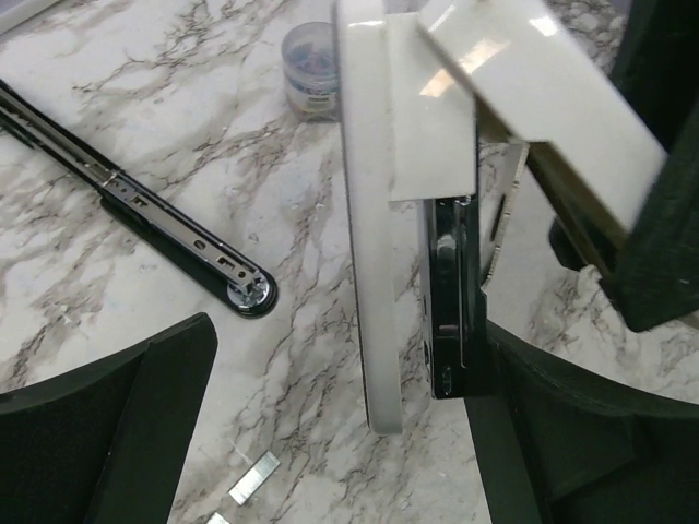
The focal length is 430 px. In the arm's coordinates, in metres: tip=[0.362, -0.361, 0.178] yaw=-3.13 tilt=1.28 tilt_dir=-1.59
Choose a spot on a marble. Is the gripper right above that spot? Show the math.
Marble: pixel (168, 84)
Where the gripper would land: (332, 320)
Gap right in the picture ≈ -0.136 m
Gap up in the picture ≈ 0.251 m
Picture right, in the arm's axes = (cos(yaw), sin(yaw)) = (cos(-3.13), sin(-3.13)) = (-1.000, -0.012)
Picture up, in the arm's axes = (-sin(yaw), cos(yaw)) = (0.012, -1.000)
Move = gap right * picture right + gap up * picture up = -0.136 * (-1.000, -0.012) + 0.251 * (0.012, -1.000) = (0.139, -0.249) m
Goal = tip + move = (0.362, -0.361) + (0.139, -0.249) = (0.501, -0.610) m
Distance to move = sqrt(0.139^2 + (-0.249)^2) = 0.285 m
Lined up (within 0.02 m)? 0.285 >= 0.02, so no
